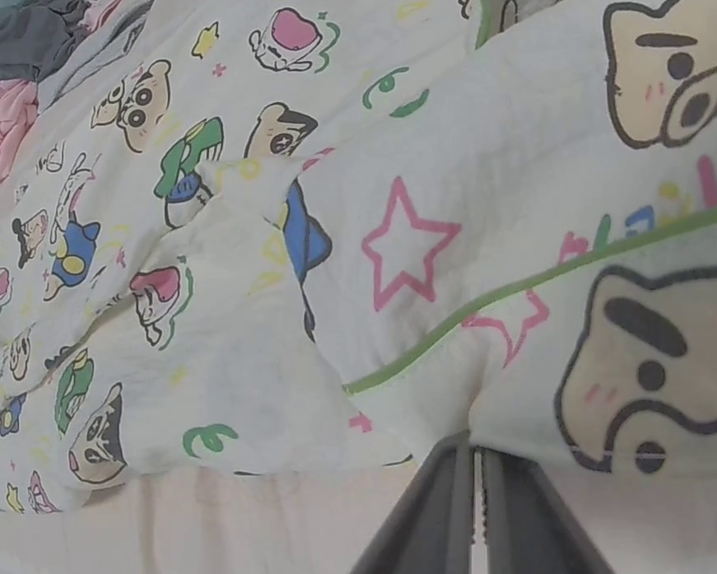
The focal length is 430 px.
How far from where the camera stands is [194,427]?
131 mm

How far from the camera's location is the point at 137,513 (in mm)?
183

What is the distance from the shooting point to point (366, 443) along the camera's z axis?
0.371 feet

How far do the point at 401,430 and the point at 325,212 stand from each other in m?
0.052

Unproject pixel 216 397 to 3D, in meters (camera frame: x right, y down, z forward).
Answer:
(-0.043, 0.034, 0.131)

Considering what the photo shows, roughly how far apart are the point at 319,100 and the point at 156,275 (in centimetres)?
10.6

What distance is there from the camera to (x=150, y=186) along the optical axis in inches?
8.93

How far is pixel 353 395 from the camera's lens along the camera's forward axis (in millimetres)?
102

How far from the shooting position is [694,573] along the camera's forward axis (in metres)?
0.076

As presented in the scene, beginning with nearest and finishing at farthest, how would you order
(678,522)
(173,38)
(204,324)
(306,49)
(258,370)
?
1. (678,522)
2. (258,370)
3. (204,324)
4. (306,49)
5. (173,38)

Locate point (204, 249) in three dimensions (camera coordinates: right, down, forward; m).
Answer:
(-0.060, -0.013, 0.167)

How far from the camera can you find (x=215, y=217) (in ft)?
0.536

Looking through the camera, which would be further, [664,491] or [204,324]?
[204,324]

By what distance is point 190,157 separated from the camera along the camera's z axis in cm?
21.5

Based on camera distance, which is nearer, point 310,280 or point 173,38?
point 310,280

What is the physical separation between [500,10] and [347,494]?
165 millimetres

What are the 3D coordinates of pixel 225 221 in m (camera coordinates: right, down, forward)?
(-0.050, -0.023, 0.161)

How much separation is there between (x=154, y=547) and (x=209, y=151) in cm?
18.4

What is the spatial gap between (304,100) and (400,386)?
14.5cm

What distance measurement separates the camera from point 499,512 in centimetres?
6.6

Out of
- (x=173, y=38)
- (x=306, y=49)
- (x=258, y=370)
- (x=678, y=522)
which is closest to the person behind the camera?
(x=678, y=522)

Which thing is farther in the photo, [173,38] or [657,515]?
[173,38]

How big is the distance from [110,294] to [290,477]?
4.80 inches
